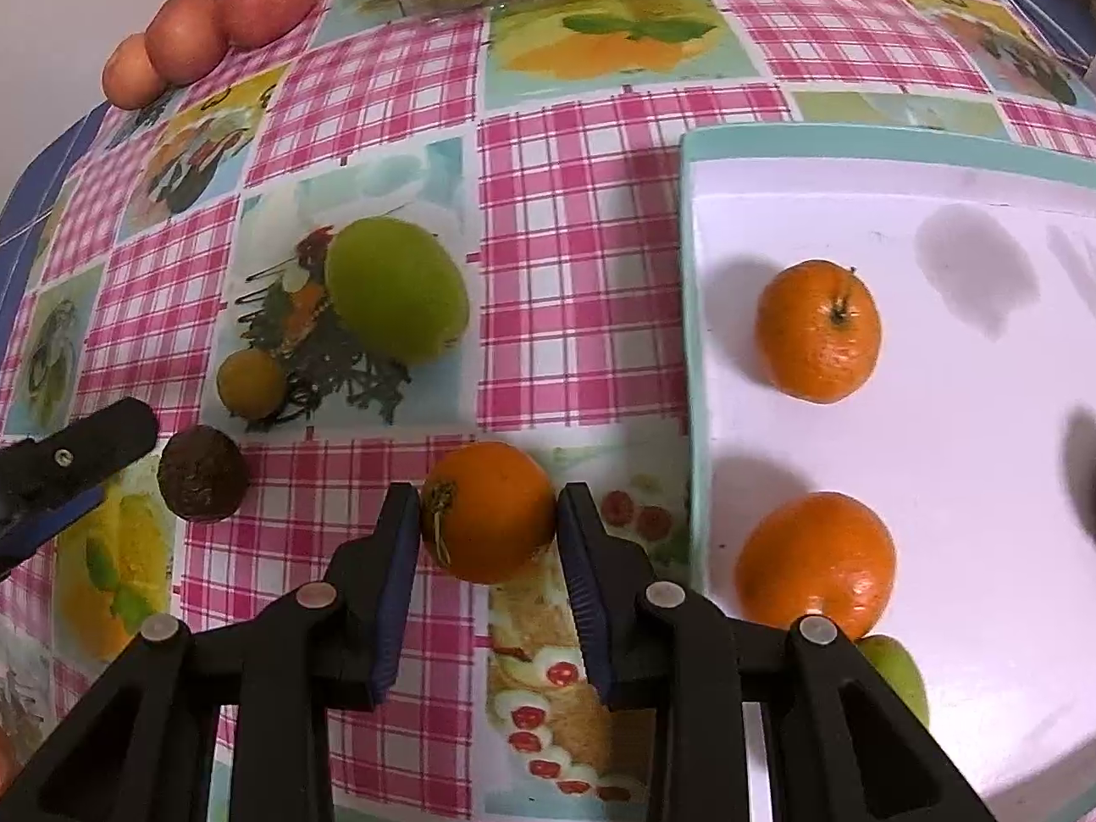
If you pan a magnifier upward starting at the photo's bottom edge, which of the orange at <822, 552> or the green fruit at <398, 292> does it pass over first?
the orange
From the camera's angle, does the orange at <822, 552> head right if it's pushed away from the green fruit at <398, 292>?
yes
After a horizontal flip of the picture, which one should I tell a viewer is the leftmost, the green fruit at <398, 292> or the orange at <822, 552>?
the orange
